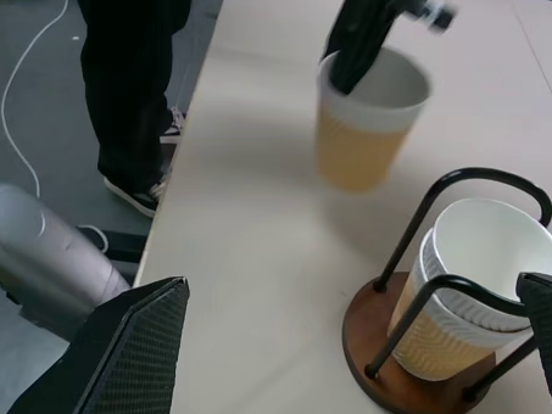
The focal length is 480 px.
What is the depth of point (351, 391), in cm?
30.1
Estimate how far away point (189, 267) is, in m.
0.333
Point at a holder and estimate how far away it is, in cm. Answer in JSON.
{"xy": [419, 399], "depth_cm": 28.1}
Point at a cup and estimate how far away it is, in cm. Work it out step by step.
Location: (362, 128)
Opposite edges: (318, 117), (414, 121)
Size in pixels = √((414 − 318)² + (121 − 117)²) = 96 px
Physical size ≈ 6.3 cm
Depth = focal length × physical size / size in pixels = 480 × 6.3 / 96 = 31.5 cm
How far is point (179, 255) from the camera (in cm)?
33.7
